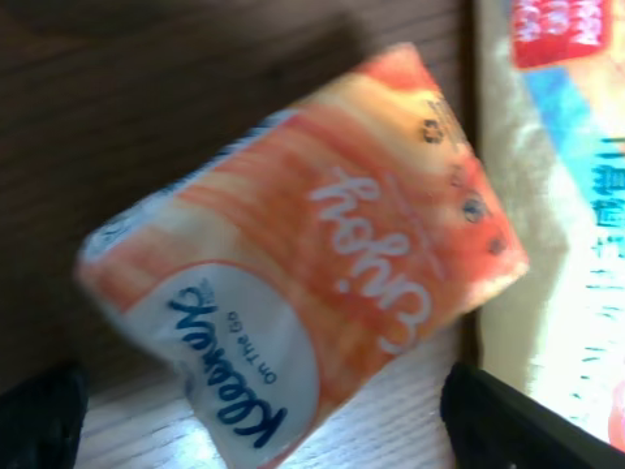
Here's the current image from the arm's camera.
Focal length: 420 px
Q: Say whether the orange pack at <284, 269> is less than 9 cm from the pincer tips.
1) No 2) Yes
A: 2
